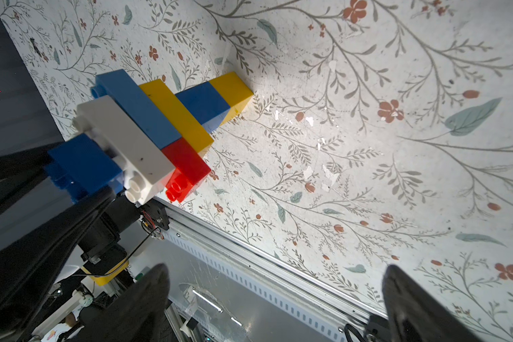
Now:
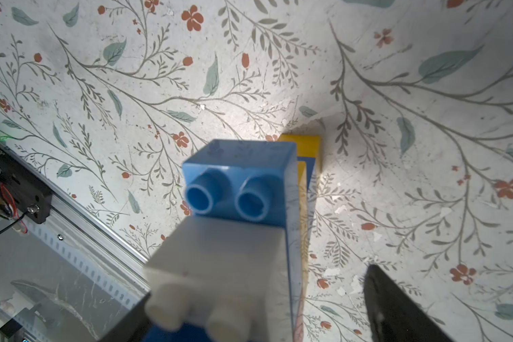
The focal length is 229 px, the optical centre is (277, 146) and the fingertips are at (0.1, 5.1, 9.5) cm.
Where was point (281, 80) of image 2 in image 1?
[198, 52]
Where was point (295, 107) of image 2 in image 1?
[212, 63]
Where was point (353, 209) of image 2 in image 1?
[283, 109]
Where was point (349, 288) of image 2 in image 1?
[328, 181]
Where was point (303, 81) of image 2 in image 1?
[205, 44]
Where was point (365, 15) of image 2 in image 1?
out of view
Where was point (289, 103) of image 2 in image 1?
[209, 63]
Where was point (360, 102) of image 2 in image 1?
[234, 31]
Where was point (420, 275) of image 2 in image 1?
[362, 134]
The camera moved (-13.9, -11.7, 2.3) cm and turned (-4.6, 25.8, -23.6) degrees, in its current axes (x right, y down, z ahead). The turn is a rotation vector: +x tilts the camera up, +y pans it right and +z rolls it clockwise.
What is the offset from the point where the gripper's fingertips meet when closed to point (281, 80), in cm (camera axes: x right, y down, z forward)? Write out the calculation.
In image 1: (198, 52)
Lens distortion: small
Corrected for the turn = (198, 52) rotated by (4.6, -25.8, 23.6) degrees = (118, -57)
Disparity in x = 118 - 281 = -163 px
Pixels from centre = 118 - 277 = -159 px
Depth = (focal length * move right - pixels from centre * move ahead) / disparity = (229 * (-13.9) - (-159) * 2.3) / (-163) = (-3183.1 - (-365.7)) / (-163) = -2817.4 / (-163) = 17.3 cm
Right of the camera ≈ 0.3 cm
Down from the camera ≈ -4.7 cm
From the fingertips = (right, down, depth) - fingertips = (0.3, -4.7, 17.3) - (0.1, 5.1, 9.5) = (0.2, -9.8, 7.8) cm
Is that point where the fingertips would close? no
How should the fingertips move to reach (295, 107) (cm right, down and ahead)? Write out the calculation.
In image 1: (212, 63)
Lens distortion: small
Corrected for the turn = (212, 63) rotated by (4.6, -25.8, 23.6) degrees = (132, -31)
Disparity in x = 132 - 295 = -163 px
Pixels from centre = 132 - 277 = -145 px
Depth = (focal length * move right - pixels from centre * move ahead) / disparity = (229 * (-13.9) - (-145) * 2.3) / (-163) = (-3183.1 - (-333.5)) / (-163) = -2849.6 / (-163) = 17.5 cm
Right of the camera ≈ 1.3 cm
Down from the camera ≈ -2.8 cm
From the fingertips = (right, down, depth) - fingertips = (1.3, -2.8, 17.5) - (0.1, 5.1, 9.5) = (1.2, -7.9, 8.0) cm
Is that point where the fingertips would close? no
